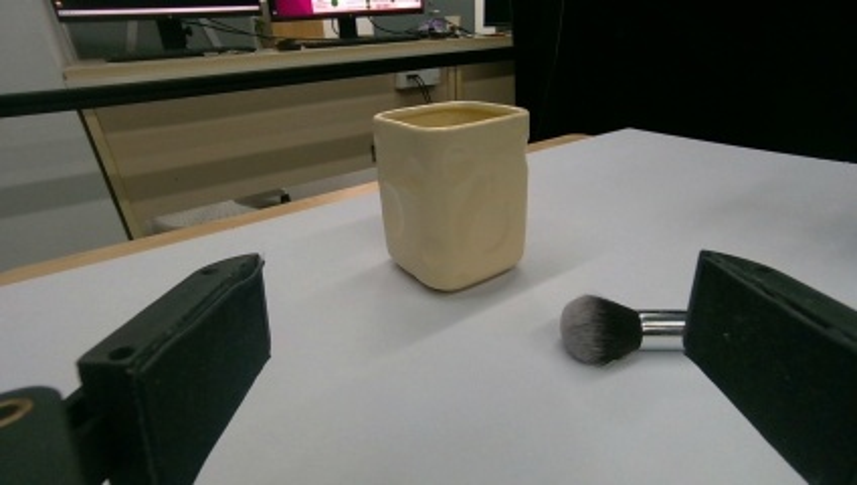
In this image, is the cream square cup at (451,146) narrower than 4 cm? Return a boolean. False
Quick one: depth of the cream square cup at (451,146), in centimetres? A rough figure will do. About 24 cm from the camera.
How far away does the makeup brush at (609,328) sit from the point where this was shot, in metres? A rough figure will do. It's roughly 0.22 m from the lens.
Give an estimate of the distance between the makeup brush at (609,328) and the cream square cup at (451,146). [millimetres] About 127 mm apart.
